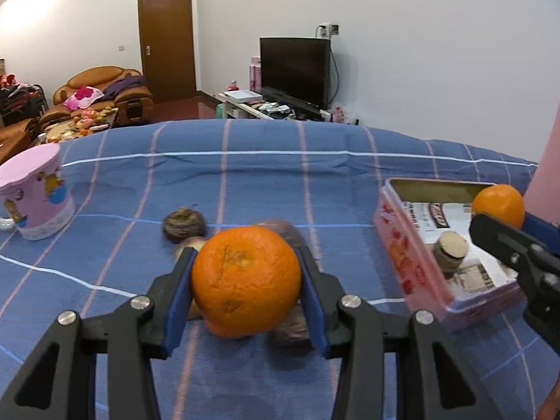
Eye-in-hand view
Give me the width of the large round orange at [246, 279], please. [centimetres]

4.3 centimetres

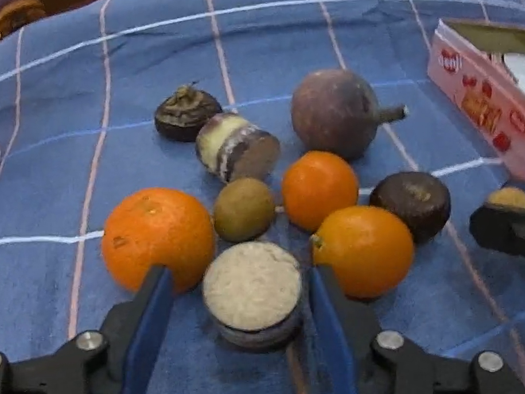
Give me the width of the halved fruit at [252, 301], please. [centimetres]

3.2 centimetres

